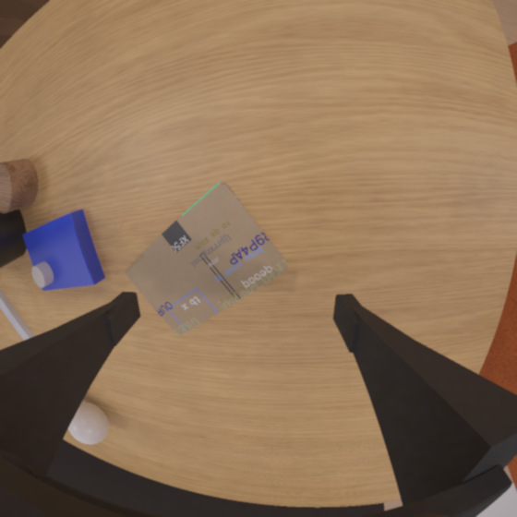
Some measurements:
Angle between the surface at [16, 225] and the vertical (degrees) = 3
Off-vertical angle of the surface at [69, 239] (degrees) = 90
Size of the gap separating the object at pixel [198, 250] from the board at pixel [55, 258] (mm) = 20
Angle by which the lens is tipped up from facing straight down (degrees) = 23
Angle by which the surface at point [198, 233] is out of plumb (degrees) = 90
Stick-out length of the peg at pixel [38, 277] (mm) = 9
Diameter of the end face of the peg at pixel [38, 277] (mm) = 17
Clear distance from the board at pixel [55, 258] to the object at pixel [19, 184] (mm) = 19
